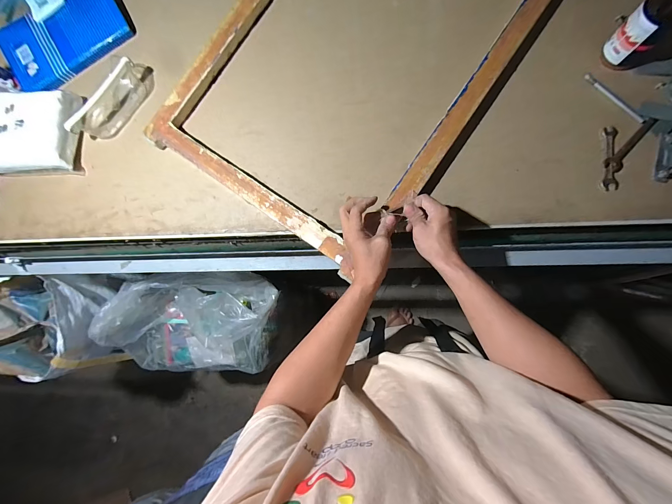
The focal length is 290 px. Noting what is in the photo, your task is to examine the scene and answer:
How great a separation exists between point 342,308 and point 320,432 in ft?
0.540

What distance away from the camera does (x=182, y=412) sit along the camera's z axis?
4.711ft

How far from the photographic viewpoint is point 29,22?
652mm

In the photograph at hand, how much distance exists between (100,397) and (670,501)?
1.958 m

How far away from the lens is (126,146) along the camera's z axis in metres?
0.627

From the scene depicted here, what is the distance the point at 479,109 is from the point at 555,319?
117.7cm

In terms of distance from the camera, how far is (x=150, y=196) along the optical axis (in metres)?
0.604

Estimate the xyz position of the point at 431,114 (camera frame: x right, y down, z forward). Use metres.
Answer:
(0.178, -0.256, 0.538)

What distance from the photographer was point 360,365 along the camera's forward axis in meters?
0.487

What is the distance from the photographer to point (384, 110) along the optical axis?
0.557m

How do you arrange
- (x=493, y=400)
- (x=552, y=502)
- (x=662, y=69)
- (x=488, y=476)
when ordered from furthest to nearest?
(x=662, y=69), (x=493, y=400), (x=488, y=476), (x=552, y=502)

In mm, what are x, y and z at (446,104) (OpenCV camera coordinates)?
(204, -272, 532)

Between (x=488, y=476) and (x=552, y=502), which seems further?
(x=488, y=476)

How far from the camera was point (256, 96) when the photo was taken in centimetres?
59.1

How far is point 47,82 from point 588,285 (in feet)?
6.260

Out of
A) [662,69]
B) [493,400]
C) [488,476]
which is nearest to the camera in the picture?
[488,476]

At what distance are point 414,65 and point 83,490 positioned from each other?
7.260 feet

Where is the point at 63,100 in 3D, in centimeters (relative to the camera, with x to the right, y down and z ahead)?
(-57.2, -31.9, 60.6)

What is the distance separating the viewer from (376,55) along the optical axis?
565mm

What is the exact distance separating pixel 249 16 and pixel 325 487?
78.4 cm

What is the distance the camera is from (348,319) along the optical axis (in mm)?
429

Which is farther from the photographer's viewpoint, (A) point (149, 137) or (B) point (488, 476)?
(A) point (149, 137)

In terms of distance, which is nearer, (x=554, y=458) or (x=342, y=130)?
(x=554, y=458)
